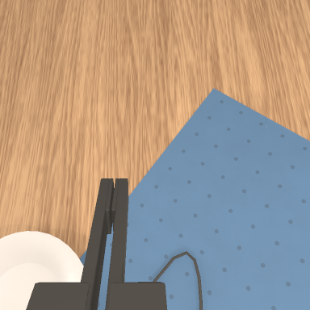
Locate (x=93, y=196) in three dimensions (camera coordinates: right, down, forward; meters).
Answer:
(-0.080, 0.054, 0.350)

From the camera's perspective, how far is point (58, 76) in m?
0.420

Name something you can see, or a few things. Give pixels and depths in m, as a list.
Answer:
- plate [15,271]: 0.322 m

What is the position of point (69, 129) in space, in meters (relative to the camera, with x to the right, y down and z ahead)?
(-0.123, -0.037, 0.387)

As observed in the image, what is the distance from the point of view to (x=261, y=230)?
320 millimetres

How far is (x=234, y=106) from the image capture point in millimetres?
375

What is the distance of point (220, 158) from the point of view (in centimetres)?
35.2

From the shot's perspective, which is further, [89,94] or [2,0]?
[2,0]

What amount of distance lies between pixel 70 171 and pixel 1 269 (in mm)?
142

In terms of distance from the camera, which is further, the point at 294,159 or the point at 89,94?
the point at 89,94

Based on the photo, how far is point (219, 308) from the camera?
11.68 inches

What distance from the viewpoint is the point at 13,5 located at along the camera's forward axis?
0.482 metres

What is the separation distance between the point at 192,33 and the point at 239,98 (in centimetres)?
13.1

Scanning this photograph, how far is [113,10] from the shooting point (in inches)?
17.92

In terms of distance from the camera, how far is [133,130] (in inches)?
14.85

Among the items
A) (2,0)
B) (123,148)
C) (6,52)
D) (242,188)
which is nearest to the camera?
(242,188)

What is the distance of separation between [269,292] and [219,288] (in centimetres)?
5.2

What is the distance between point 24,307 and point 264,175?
0.322m
